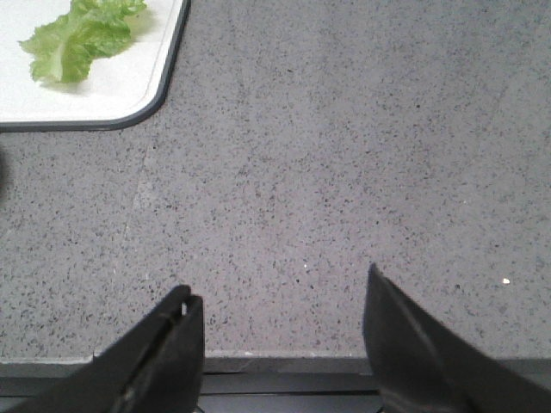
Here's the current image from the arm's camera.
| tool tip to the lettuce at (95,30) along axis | 366 mm |
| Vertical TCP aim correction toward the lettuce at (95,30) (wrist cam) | Up |
